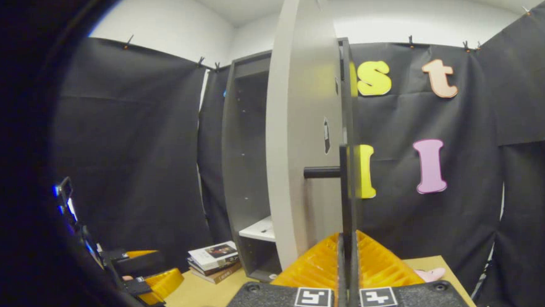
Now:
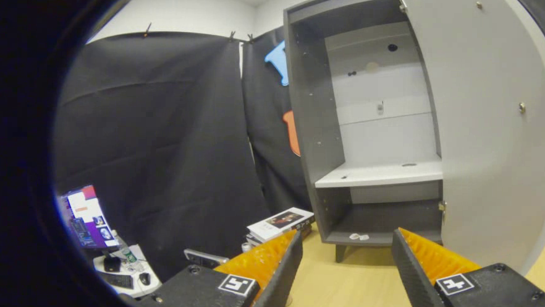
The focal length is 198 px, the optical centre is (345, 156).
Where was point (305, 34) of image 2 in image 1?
[249, 90]
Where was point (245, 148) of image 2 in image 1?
[194, 177]
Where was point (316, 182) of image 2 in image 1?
[240, 231]
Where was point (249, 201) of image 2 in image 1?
[194, 228]
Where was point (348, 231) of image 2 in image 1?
[269, 272]
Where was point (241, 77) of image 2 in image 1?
[200, 106]
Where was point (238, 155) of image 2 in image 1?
[186, 183]
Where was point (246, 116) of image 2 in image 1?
[198, 146]
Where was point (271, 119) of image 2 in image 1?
[219, 154]
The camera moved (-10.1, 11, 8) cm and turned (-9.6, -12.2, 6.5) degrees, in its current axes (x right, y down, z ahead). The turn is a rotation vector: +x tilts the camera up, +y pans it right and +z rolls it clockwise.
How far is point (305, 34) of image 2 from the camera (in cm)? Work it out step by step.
In image 1: (249, 90)
Lens distortion: too large to triangulate
Estimated depth ~ 51.3 cm
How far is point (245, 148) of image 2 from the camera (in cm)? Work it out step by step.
In image 1: (194, 177)
Lens distortion: too large to triangulate
Estimated depth ~ 98.6 cm
